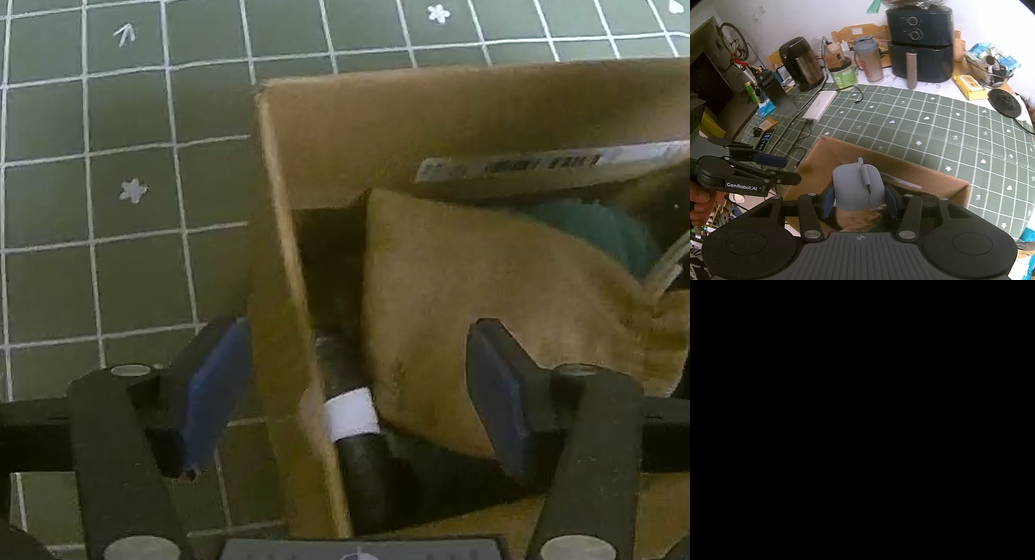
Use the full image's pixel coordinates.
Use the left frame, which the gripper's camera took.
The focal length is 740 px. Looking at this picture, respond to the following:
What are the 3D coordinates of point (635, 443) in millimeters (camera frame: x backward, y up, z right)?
(-84, -21, 35)

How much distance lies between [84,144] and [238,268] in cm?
10.9

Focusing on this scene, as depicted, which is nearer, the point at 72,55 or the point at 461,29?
the point at 72,55

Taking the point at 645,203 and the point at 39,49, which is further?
the point at 39,49

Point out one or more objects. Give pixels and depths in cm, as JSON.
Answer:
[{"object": "box", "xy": [543, 122], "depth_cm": 25.8}]

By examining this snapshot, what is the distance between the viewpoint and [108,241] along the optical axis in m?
0.362

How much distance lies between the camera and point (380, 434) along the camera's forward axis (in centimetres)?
29.0

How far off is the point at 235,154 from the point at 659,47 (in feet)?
0.983

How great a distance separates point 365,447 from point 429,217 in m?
0.092

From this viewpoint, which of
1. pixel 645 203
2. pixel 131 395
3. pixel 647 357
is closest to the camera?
pixel 131 395

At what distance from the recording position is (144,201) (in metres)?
0.370

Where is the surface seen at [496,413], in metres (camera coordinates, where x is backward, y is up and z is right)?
(-0.118, -0.022, 0.024)

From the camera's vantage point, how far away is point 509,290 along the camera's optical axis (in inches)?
10.63

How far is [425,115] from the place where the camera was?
0.787 feet

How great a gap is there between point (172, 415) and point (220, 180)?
0.288 metres

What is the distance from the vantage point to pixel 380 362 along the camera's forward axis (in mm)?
287

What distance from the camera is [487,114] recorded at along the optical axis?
24.7cm

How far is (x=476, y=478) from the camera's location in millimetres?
276
